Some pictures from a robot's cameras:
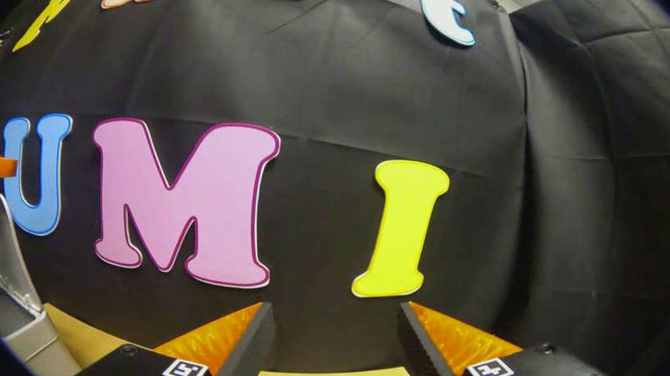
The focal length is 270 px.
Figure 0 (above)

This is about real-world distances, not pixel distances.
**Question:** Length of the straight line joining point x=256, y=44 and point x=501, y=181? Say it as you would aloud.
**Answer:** sixty centimetres

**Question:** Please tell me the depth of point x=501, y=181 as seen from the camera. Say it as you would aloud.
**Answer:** fifty-three centimetres

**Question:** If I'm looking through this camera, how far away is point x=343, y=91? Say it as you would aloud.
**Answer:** forty-two centimetres

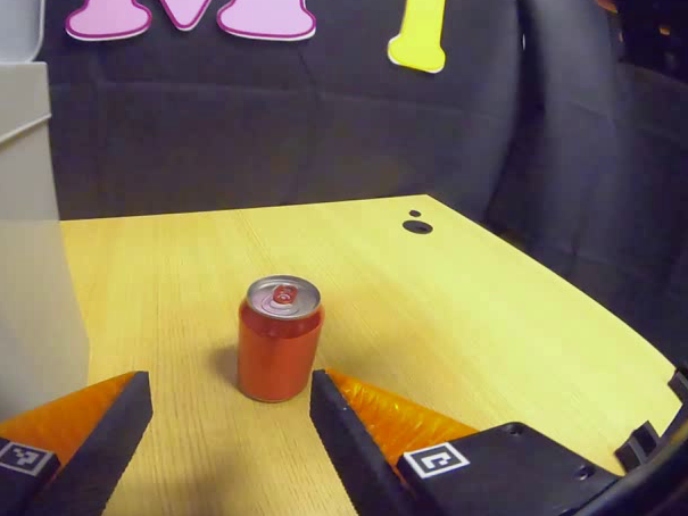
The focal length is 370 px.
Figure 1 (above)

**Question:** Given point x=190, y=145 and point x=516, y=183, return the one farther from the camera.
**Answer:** point x=516, y=183

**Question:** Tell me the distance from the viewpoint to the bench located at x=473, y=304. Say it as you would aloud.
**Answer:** forty-eight centimetres

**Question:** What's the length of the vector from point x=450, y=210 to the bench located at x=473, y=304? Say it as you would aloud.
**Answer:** thirty-four centimetres

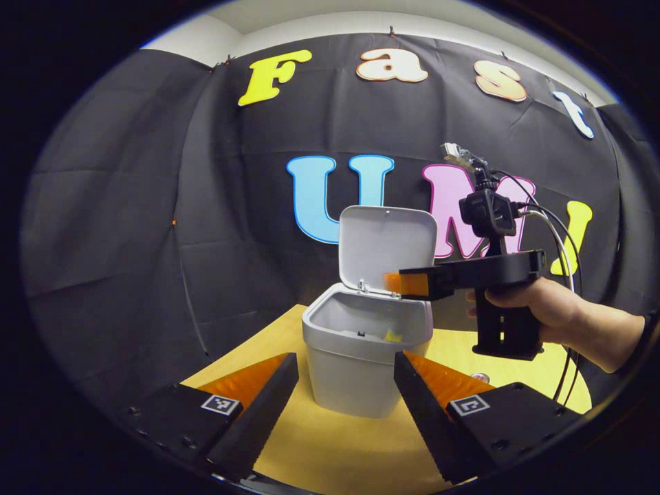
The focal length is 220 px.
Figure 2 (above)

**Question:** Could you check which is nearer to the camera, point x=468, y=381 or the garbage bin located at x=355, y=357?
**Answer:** point x=468, y=381

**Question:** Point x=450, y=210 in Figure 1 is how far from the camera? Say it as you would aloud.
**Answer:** seventy-seven centimetres

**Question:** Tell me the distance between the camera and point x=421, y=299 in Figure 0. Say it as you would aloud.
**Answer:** fifty centimetres

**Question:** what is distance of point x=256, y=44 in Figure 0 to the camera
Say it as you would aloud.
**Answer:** thirty-eight centimetres

